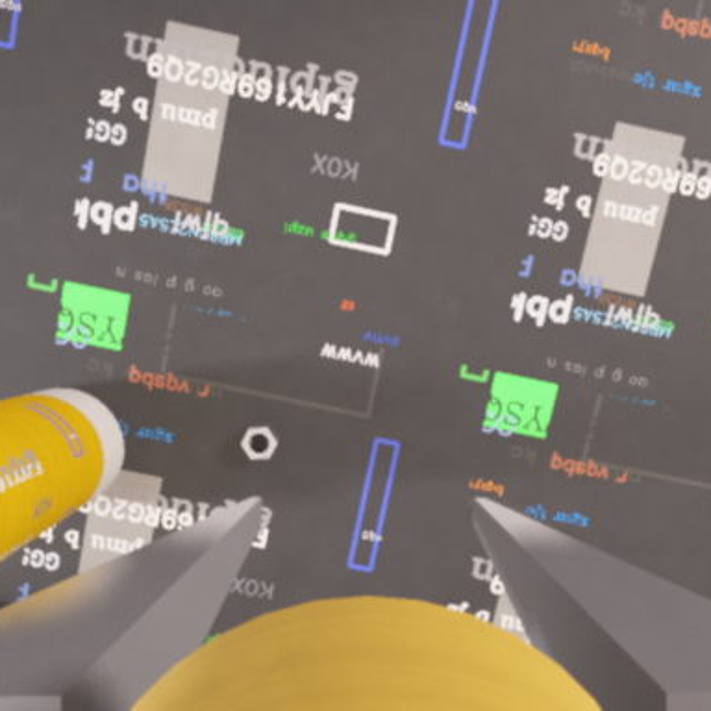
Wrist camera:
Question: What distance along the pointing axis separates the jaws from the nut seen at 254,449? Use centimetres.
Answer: About 3.5 centimetres.

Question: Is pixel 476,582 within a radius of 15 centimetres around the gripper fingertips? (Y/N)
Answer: Y

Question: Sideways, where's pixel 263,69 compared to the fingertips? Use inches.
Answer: I'd say 1.6 inches left.

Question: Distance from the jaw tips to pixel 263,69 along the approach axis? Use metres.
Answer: 0.026 metres in the pointing direction.

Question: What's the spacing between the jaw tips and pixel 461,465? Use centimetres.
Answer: I'd put it at 5.6 centimetres.

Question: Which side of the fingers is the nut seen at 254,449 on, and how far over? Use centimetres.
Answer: I'd say 4.8 centimetres left.

